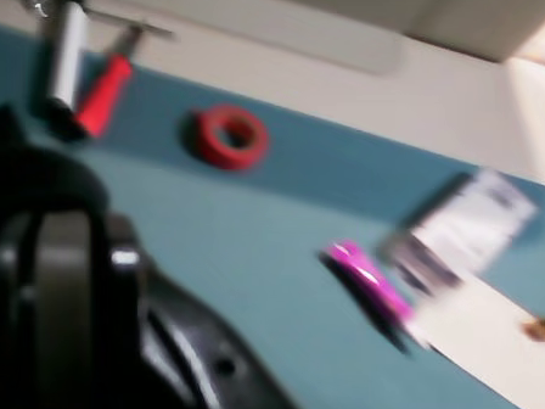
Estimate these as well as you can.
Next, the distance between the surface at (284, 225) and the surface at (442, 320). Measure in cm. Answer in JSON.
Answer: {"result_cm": 12.6}
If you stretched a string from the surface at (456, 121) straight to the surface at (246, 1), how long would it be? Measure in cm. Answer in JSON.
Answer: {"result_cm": 21.8}
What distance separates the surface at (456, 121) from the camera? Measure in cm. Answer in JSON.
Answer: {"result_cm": 67.6}
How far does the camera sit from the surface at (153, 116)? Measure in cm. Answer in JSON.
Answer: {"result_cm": 49.0}
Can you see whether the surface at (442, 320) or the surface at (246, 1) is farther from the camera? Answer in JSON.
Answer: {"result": "surface at (246, 1)"}
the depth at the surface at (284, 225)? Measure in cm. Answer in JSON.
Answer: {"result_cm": 48.6}
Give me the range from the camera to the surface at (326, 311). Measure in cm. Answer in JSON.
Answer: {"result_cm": 45.9}
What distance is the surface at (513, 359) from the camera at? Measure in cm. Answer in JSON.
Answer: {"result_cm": 51.5}
